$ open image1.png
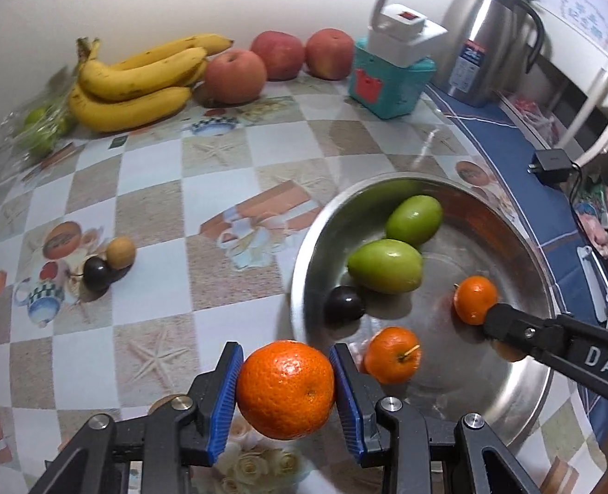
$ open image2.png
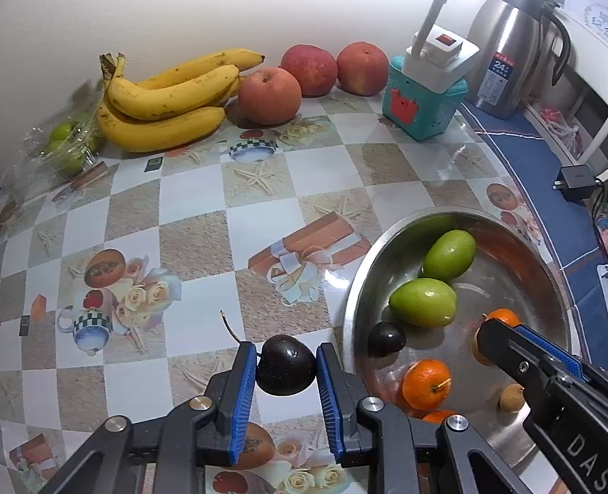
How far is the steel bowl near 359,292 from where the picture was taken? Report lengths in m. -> 0.19 meters
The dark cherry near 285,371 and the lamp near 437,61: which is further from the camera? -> the lamp
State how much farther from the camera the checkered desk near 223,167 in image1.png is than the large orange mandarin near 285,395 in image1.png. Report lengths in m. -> 0.16 meters
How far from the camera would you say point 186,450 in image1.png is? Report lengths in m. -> 0.06 meters
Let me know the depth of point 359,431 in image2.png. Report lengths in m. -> 0.07 meters
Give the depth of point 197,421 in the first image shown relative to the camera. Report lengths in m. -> 0.07 meters
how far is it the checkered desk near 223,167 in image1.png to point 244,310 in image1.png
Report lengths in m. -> 0.14 meters
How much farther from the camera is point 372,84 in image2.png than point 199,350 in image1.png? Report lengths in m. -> 0.16 meters
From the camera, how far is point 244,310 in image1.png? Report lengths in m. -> 0.19 meters
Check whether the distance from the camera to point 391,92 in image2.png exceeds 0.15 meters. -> yes
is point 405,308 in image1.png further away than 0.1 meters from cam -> yes
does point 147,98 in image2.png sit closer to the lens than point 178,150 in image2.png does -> yes
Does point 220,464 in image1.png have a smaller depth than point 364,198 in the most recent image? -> yes
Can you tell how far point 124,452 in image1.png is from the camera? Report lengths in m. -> 0.05 meters
